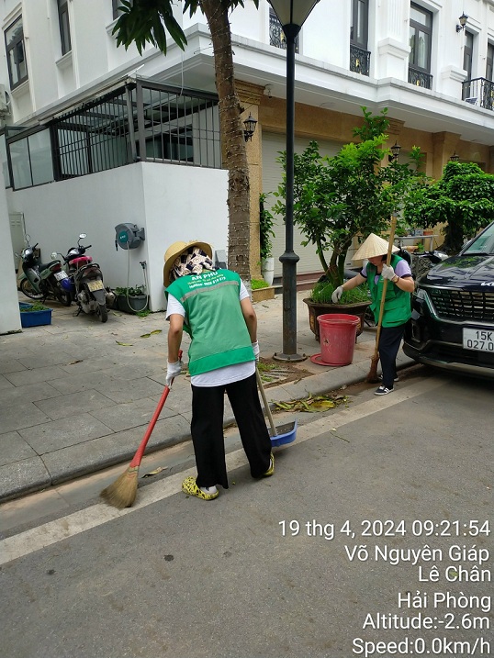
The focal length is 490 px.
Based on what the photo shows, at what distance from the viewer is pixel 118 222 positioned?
8930 mm

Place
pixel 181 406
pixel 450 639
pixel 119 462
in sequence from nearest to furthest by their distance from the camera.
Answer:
pixel 450 639
pixel 119 462
pixel 181 406

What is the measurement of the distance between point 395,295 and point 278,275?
726 cm

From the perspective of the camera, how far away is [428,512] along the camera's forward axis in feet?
9.39

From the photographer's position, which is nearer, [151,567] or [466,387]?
[151,567]

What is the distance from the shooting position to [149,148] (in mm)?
10609

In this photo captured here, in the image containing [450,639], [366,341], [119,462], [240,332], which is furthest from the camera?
[366,341]

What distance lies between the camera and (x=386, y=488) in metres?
3.14

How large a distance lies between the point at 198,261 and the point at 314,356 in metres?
3.09

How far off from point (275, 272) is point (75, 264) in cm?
495

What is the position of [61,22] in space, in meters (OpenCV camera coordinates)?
(-4.85, -8.05, 12.92)

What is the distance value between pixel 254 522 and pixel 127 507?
812mm

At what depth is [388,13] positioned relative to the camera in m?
12.7

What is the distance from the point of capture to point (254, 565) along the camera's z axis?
2457 millimetres

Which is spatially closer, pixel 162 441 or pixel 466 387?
pixel 162 441

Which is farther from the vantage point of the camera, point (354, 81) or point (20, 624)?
point (354, 81)

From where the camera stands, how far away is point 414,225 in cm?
950

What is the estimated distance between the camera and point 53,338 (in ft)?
22.9

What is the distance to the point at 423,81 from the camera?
1462 cm

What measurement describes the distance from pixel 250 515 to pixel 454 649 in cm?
125

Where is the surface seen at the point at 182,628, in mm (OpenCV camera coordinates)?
(-273, 1262, 2076)

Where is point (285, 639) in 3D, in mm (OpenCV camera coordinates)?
(155, 1264, 2006)

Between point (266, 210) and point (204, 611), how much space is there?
32.3 feet
